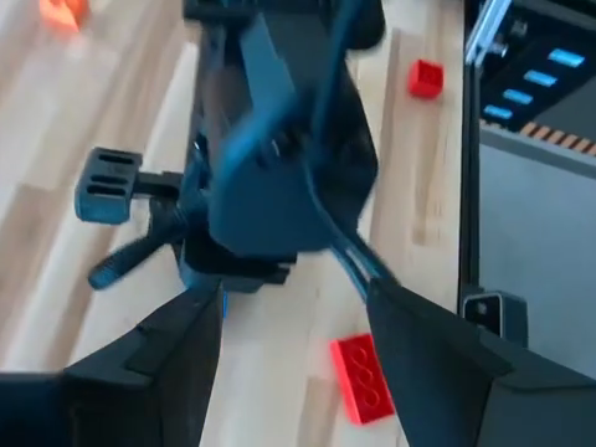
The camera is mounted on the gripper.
- How far does the point at (507, 294) lie from the point of view of this shot?
A. 0.339 m
B. 0.581 m
C. 0.198 m
- A
- How far away does the point at (133, 138) sit from the point where this was shot?
A. 0.750 m
B. 0.354 m
- B
- Give me the range from the camera to the point at (504, 240).
A. 1.483 m
B. 0.703 m
- A
- Which has more distance from the camera: the point at (580, 210) or the point at (402, 158)?
A. the point at (402, 158)
B. the point at (580, 210)
- B
- Which one is closer up, the point at (324, 316) or the point at (559, 350)?
A. the point at (324, 316)
B. the point at (559, 350)
- A
- What is the distance between the point at (133, 138) and the point at (324, 316), measured point to point?
A. 0.054 m
B. 0.112 m
C. 0.026 m
D. 0.232 m
- D
